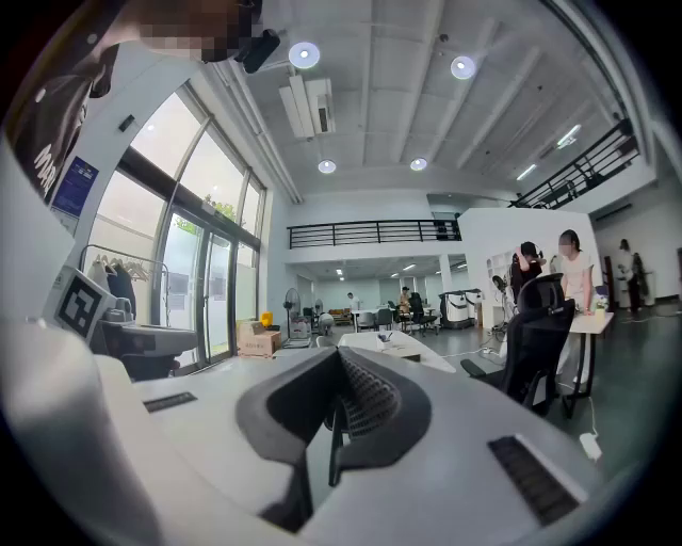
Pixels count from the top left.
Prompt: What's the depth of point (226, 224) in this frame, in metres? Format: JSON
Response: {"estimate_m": 2.62}

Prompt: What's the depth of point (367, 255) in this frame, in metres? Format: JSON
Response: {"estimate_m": 4.93}

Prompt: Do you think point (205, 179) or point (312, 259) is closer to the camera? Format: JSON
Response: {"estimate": "point (205, 179)"}

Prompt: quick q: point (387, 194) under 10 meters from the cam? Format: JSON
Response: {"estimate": true}

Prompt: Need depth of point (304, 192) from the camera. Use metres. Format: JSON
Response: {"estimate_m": 5.54}

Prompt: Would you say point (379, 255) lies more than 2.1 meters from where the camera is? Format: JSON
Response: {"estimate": true}

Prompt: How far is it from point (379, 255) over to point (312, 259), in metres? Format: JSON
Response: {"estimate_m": 2.12}

